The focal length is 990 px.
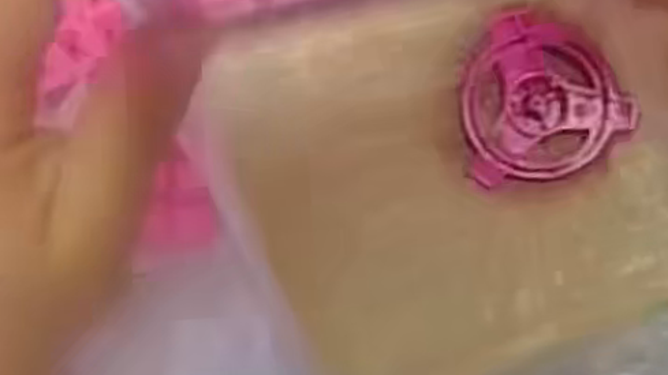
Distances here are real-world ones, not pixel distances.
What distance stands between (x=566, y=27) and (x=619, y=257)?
0.07 m

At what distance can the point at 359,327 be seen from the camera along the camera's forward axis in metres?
0.31

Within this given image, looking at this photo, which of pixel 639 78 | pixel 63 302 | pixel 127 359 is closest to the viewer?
pixel 63 302

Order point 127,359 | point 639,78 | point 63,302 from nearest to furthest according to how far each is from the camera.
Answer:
1. point 63,302
2. point 639,78
3. point 127,359

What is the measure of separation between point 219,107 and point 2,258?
0.11 meters

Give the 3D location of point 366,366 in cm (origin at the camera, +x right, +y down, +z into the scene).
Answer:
(1.0, 5.5, 31.1)

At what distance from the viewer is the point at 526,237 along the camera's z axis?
0.32 m

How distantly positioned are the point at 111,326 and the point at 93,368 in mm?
16

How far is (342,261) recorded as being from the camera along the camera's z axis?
12.36 inches

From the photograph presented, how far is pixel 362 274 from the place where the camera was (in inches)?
12.34

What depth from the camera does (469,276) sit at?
1.034ft

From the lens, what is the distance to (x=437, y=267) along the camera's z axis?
1.035 feet

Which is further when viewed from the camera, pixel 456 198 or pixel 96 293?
pixel 456 198

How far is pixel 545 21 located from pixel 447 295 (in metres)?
0.09

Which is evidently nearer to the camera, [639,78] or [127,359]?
[639,78]

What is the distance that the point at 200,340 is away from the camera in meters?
0.35

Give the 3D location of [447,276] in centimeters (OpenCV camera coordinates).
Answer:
(3.6, 2.8, 31.5)

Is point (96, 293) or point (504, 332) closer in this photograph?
point (96, 293)

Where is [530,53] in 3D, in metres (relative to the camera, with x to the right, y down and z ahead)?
(0.064, -0.044, 0.320)

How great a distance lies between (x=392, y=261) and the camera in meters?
0.32

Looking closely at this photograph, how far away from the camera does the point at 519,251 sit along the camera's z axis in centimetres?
31.6

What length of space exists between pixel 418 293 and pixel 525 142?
0.06 meters
